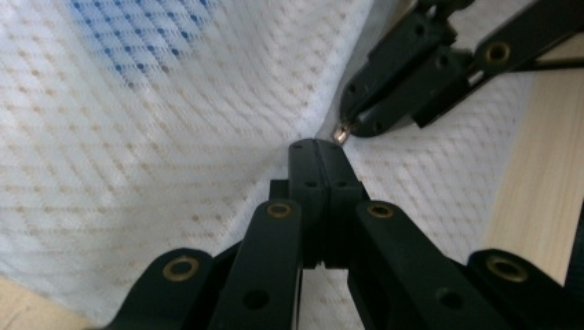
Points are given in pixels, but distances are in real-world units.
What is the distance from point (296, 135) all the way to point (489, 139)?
89mm

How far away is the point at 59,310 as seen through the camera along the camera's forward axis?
9.3 cm

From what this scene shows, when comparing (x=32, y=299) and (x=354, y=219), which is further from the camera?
(x=32, y=299)

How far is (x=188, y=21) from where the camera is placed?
11.3 centimetres

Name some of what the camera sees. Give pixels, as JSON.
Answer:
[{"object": "mesh", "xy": [207, 138]}]

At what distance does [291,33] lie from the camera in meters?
0.12

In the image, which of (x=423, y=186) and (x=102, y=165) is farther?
(x=423, y=186)

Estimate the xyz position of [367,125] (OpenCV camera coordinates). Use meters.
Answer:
(0.026, -0.014, 0.102)

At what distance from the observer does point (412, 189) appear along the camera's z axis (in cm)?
11.9

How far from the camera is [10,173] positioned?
0.10 m

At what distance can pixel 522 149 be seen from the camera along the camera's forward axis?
13.5 centimetres

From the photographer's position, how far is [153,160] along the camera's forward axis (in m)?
0.10

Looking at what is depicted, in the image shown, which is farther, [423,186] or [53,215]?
[423,186]

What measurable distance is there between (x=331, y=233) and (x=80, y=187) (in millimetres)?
84

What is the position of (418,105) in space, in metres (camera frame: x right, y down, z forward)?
(0.038, -0.018, 0.089)

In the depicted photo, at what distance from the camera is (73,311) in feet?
0.31

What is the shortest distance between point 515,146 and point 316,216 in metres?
0.12
